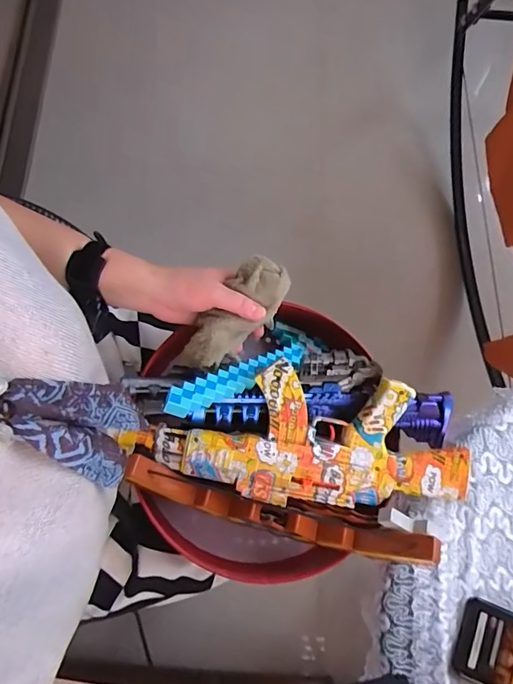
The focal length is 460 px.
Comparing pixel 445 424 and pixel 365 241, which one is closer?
pixel 445 424

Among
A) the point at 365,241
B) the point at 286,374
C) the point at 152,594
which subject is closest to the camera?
the point at 286,374

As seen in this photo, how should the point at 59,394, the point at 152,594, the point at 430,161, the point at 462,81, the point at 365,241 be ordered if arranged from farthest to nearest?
the point at 365,241 > the point at 430,161 > the point at 462,81 > the point at 152,594 > the point at 59,394

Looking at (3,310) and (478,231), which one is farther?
(478,231)

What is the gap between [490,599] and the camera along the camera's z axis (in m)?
0.496

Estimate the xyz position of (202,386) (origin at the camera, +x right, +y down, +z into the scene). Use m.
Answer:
(-0.055, 0.045, 0.470)

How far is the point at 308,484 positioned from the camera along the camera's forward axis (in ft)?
1.595

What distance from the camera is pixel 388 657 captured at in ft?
1.579

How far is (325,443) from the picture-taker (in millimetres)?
484

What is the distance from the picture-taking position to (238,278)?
0.490m

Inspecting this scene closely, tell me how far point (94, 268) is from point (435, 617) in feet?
1.679

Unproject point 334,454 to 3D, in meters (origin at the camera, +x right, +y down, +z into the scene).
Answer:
(0.082, 0.118, 0.480)

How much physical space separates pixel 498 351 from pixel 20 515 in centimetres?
92.1

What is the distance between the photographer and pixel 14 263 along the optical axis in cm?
30.1

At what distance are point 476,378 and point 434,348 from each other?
0.507 ft

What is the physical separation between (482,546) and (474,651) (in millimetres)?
102

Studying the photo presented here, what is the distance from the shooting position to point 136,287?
0.476 meters

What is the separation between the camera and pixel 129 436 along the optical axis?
0.478 metres

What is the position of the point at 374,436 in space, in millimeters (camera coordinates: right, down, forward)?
(124, 99, 483)

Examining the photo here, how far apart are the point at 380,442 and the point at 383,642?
0.212 meters

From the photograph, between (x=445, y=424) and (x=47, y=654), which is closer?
(x=47, y=654)

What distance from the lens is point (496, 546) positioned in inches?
20.11

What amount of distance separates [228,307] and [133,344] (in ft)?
0.569
